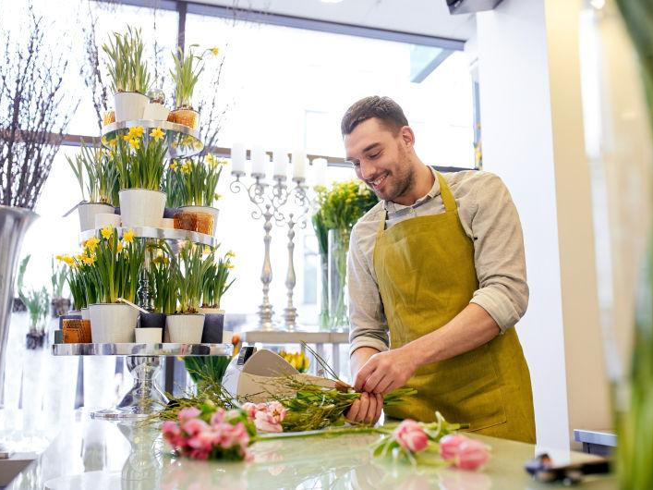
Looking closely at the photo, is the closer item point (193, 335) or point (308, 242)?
point (193, 335)

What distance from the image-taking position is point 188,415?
79 cm

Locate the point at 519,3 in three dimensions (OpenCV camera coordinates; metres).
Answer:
(0.87, -1.08, 2.88)

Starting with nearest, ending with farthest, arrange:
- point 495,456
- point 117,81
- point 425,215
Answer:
point 495,456 < point 425,215 < point 117,81

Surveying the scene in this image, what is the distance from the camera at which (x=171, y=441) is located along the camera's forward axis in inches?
31.3

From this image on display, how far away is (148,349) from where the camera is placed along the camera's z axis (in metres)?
1.88

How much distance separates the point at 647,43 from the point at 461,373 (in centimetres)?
158

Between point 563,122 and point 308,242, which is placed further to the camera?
point 308,242

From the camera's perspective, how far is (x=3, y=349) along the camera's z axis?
1.97 metres

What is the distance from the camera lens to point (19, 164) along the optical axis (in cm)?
213

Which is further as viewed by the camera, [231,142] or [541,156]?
[231,142]

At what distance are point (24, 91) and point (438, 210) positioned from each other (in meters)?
1.45

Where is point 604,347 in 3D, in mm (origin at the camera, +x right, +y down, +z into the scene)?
(96, 35, 221)

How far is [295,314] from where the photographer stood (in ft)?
10.8

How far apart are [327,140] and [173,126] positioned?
2.61 metres

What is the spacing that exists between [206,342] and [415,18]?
3.62 m

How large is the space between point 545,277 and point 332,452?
2.00 m

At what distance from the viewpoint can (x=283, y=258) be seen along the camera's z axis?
13.7 feet

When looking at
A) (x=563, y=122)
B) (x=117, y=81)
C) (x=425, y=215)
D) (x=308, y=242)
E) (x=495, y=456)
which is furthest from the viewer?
(x=308, y=242)

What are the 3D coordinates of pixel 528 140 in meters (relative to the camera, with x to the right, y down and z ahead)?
(0.89, -0.46, 2.81)

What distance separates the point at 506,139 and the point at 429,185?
117 centimetres

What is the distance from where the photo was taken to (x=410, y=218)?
189 cm

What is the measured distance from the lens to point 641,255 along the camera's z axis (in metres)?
0.21
